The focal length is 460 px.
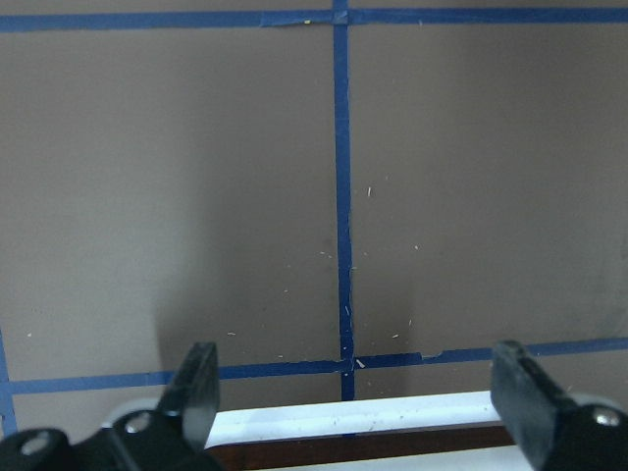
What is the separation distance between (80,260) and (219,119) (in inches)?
5.21

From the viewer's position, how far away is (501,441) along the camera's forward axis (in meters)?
0.259

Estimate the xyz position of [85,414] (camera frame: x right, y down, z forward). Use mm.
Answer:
(-167, 128, 325)

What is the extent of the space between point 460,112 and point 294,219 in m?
0.133

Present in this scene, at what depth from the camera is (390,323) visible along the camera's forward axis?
0.331 m

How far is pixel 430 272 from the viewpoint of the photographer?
327 millimetres

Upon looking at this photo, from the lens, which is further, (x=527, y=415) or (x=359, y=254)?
(x=359, y=254)

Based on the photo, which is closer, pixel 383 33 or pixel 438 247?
pixel 383 33

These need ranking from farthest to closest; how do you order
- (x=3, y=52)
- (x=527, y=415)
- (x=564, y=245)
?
(x=564, y=245) > (x=3, y=52) > (x=527, y=415)

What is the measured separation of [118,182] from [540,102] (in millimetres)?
288

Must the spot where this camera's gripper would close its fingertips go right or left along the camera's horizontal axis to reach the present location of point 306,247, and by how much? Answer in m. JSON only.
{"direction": "left", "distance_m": 0.022}

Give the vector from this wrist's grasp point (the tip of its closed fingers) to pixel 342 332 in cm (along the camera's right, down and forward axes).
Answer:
(0.4, 3.2, 17.0)

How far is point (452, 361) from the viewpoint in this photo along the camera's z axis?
1.117 ft

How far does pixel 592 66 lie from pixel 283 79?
211 mm

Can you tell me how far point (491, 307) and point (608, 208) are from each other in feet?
0.362

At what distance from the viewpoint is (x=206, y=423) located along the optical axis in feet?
0.429

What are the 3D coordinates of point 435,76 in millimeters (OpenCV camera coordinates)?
(75, -105, 304)

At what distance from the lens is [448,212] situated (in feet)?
1.053

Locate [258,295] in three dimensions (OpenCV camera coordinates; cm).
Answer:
(-4.4, 4.3, 32.0)

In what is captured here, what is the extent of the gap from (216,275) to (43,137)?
0.458ft

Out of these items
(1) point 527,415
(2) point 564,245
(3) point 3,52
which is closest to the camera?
(1) point 527,415

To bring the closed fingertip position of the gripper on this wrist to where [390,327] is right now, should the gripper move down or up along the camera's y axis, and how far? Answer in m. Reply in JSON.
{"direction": "down", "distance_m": 0.029}

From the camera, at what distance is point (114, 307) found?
0.313m

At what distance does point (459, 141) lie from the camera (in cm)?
31.3

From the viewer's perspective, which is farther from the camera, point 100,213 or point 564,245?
point 564,245

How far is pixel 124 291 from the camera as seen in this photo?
0.312 m

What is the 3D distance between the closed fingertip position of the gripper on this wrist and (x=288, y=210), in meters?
0.165
